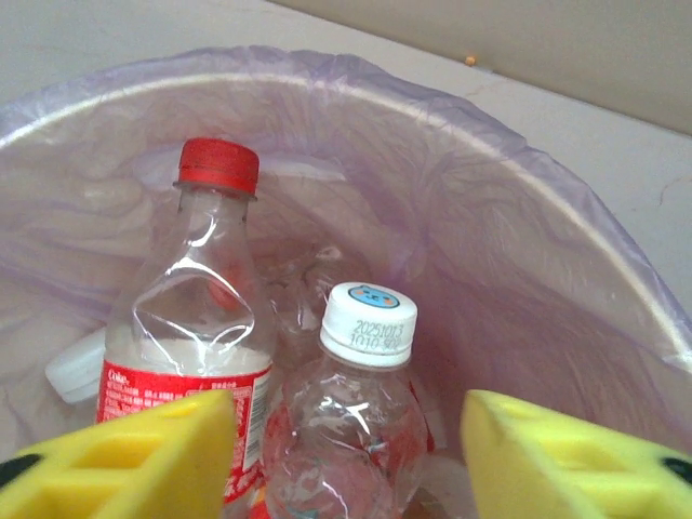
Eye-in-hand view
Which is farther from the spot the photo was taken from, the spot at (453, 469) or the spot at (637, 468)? the spot at (453, 469)
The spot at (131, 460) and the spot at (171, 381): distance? approx. 6.7 cm
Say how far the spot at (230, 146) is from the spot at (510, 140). approx. 9.4 cm
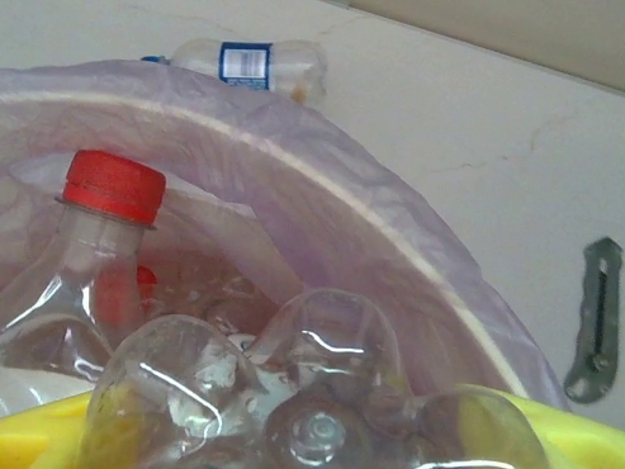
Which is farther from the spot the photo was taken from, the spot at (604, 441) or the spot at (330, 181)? the spot at (330, 181)
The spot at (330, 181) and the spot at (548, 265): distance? approx. 36.2 cm
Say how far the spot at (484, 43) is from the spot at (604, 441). approx. 49.4 cm
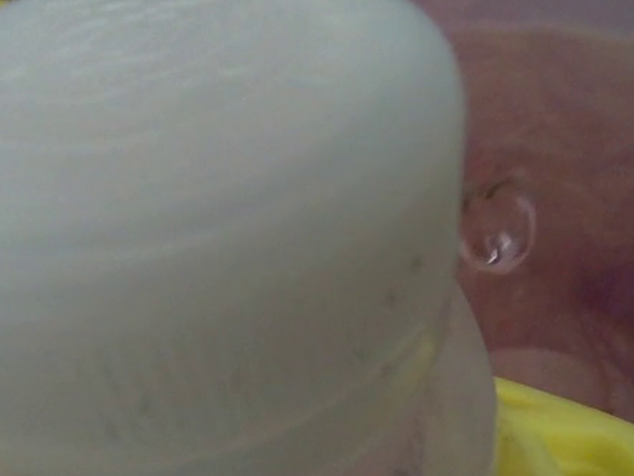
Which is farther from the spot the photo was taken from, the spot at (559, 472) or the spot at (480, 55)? the spot at (480, 55)
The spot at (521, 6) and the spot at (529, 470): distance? approx. 13.0 cm
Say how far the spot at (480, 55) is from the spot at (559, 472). approx. 13.5 cm
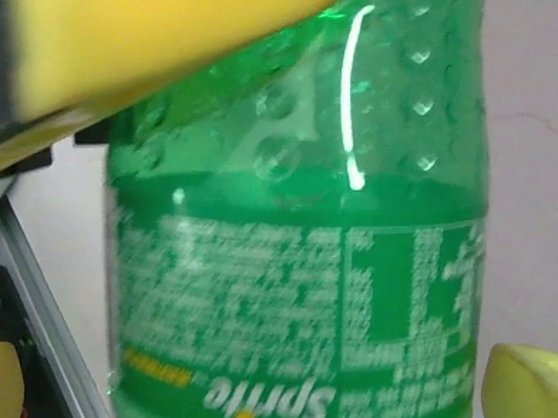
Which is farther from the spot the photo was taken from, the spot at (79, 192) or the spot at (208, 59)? the spot at (79, 192)
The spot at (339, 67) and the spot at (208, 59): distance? approx. 1.9 cm
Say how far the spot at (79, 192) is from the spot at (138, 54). approx. 53.0 cm
